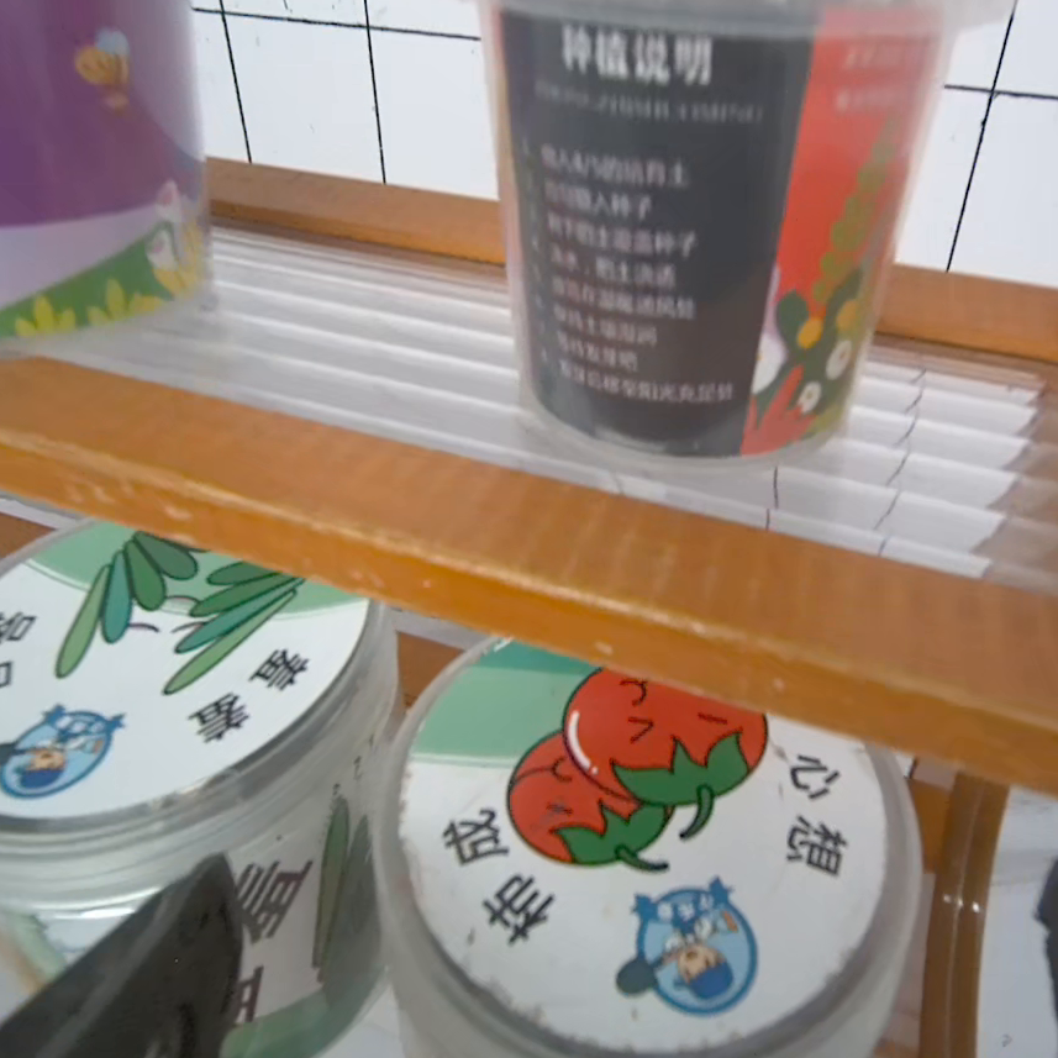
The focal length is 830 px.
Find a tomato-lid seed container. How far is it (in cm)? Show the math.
Location: (647, 858)
Endpoints: (383, 916), (915, 916)
Span in the image = 915 - 383 = 532 px
True span ≈ 7.3 cm
Depth = focal length · true span / span in the image = 830 · 7.3 / 532 = 11.4 cm
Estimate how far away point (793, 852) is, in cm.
12.0
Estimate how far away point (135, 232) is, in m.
0.129
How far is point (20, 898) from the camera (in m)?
0.125
